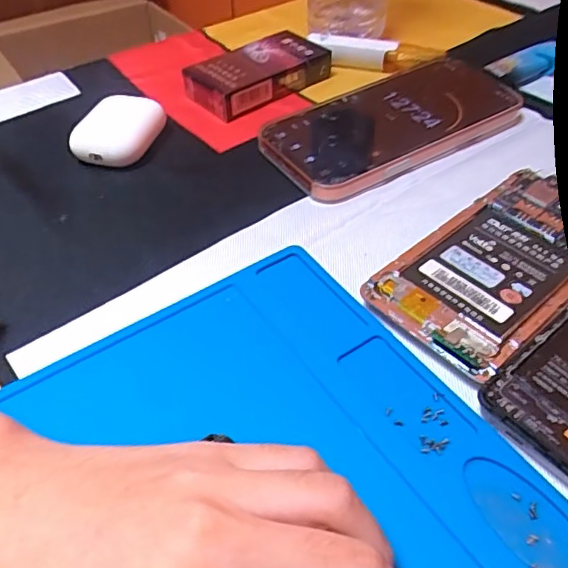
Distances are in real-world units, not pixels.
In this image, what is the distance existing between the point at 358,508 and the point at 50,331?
167 millimetres

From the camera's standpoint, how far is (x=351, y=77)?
43.3cm

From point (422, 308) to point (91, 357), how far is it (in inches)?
5.82

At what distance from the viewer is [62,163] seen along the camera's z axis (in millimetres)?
352

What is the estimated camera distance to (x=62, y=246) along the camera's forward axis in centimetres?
30.1

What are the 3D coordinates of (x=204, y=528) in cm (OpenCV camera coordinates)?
(-2.1, 6.3, 14.6)

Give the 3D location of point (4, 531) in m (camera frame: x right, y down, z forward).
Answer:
(-0.079, 0.070, 0.160)

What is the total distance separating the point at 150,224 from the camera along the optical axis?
0.309 metres

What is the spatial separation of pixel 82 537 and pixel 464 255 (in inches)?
8.11

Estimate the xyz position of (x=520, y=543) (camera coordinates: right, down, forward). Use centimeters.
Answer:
(8.1, 8.8, 19.3)

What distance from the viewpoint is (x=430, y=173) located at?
33.9 cm

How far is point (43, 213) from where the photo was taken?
321 millimetres

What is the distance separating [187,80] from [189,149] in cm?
7.8

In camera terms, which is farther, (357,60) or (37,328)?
(357,60)

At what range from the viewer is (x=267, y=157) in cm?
35.1

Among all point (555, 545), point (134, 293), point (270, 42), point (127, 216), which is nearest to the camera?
point (555, 545)

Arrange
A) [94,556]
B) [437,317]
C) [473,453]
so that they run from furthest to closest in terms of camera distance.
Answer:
[437,317]
[473,453]
[94,556]

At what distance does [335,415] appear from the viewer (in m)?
0.227

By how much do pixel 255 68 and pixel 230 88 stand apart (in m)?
0.036

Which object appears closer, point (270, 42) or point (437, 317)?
point (437, 317)

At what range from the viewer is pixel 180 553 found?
141 mm

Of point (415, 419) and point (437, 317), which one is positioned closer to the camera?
point (415, 419)

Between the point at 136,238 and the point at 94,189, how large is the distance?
5.9cm
